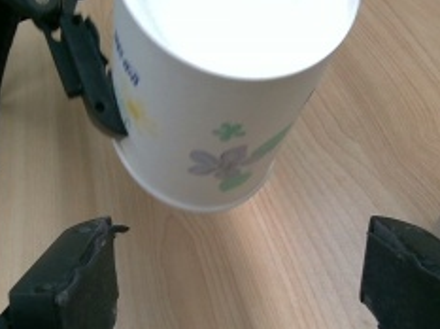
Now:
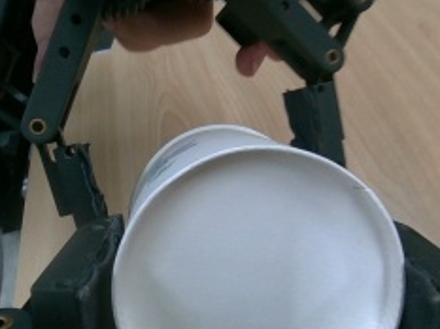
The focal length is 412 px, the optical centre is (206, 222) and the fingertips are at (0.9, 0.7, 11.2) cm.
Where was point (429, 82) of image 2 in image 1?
[386, 44]
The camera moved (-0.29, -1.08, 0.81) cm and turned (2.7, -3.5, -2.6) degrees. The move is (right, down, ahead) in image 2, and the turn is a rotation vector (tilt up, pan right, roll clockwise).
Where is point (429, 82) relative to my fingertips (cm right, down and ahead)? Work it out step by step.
Match in image 1: (386, 44)
Lens distortion: small
With the camera's turn undone = (386, 44) rotated by (-2.7, 3.5, 2.6) degrees = (421, 71)
Parallax in y = 71 - 82 = -11 px
Pixels from centre = 71 - 222 = -151 px
Depth = (focal length · move down - pixels from centre · move ahead) / parallax = (412 · (-1.08) - (-151) · 0.81) / (-11) = (-444.96 - (-122.31)) / (-11) = -322.65 / (-11) = 29.3 cm
Right of the camera = (x - centre x) · depth / focal length = (429 - 206) · 29.3 / 412 = 15.9 cm
Down from the camera = (y - centre y) · depth / focal length = (82 - 222) · 29.3 / 412 = -10.0 cm
From the fingertips = (right, down, depth) - fingertips = (15.9, -10.0, 29.3) - (0.9, 0.7, 11.2) = (15.0, -10.7, 18.1) cm
Between the fingers? no
